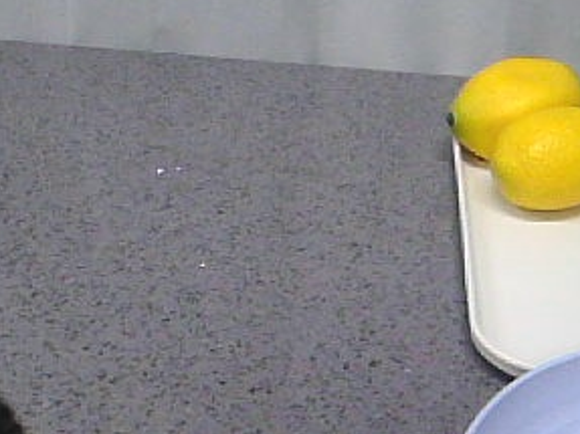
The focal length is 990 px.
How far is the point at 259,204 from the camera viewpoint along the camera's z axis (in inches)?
22.20

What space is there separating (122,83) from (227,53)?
90 millimetres

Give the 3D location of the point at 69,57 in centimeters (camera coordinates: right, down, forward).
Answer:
(-16.1, -11.7, 74.1)

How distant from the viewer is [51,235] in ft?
1.739

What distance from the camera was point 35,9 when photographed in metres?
0.744

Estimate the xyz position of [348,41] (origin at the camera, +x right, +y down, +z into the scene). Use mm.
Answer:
(44, -131, 738)

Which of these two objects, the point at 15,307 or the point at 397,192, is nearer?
the point at 15,307

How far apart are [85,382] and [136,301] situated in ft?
0.200

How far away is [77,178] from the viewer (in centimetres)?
58.4

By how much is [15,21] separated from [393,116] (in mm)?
294

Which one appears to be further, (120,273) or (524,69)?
(524,69)

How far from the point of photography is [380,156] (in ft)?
2.042

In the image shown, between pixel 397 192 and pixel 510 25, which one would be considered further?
pixel 510 25

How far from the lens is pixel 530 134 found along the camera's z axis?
54.3 centimetres

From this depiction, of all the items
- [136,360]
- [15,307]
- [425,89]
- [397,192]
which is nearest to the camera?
[136,360]

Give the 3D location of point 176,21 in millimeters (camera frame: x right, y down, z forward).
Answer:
(-83, -145, 739)

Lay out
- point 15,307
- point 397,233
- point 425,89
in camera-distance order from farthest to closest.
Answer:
point 425,89 > point 397,233 > point 15,307

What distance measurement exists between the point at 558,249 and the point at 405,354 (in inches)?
5.11

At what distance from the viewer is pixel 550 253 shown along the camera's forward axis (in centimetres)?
52.6

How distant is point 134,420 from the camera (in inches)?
16.13

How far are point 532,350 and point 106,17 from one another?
0.433 m

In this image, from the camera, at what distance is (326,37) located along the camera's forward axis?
73.8 centimetres

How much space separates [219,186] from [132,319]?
134 millimetres
